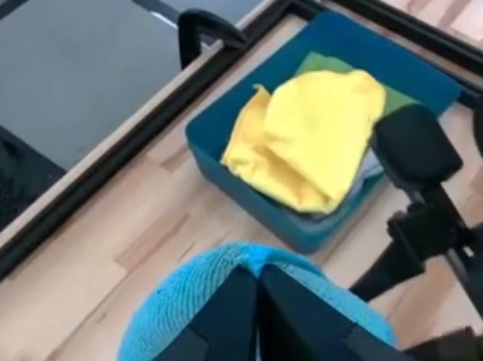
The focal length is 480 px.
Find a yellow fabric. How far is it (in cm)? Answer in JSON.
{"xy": [295, 153], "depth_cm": 45.8}
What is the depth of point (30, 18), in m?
1.908
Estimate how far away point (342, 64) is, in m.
0.593
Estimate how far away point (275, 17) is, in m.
0.649
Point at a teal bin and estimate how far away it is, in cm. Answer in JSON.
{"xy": [333, 36], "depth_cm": 59.3}
